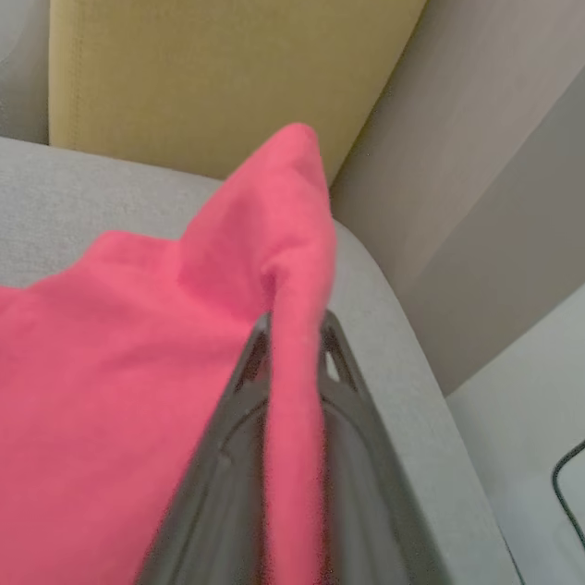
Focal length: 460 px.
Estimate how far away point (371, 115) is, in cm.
49.1
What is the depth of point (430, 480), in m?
0.271
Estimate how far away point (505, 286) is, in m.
0.485
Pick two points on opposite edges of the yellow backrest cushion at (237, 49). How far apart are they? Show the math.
Actual size ≈ 31.5 cm
Endpoints: (50, 49), (401, 49)
Apparent size = 401 - 50 = 351 px
